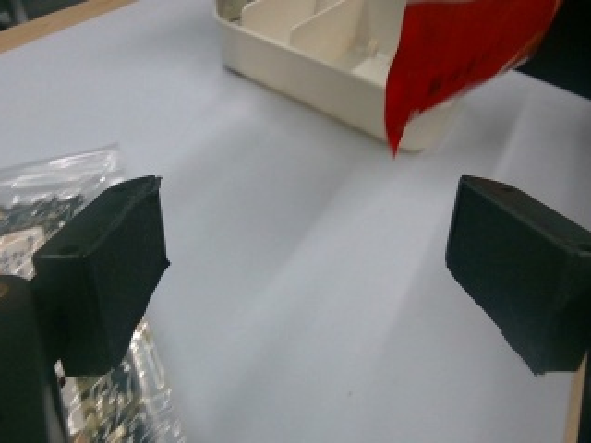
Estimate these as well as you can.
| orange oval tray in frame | no |
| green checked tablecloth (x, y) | can't see any green checked tablecloth |
